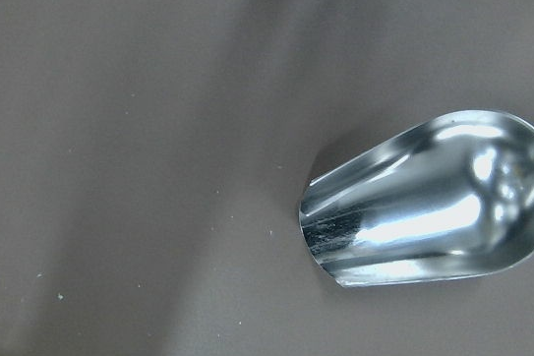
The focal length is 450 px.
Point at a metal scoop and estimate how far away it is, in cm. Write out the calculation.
Pixel: (456, 199)
Edges: (428, 122), (445, 279)
Apparent span = √((445 - 428)² + (279 - 122)²) = 158 px
Real span ≈ 9.8 cm
Distance = focal length × real span / apparent span = 450 × 9.8 / 158 = 27.9 cm
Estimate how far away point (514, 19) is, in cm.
29.3
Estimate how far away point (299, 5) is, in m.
0.29
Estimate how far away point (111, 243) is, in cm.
29.4
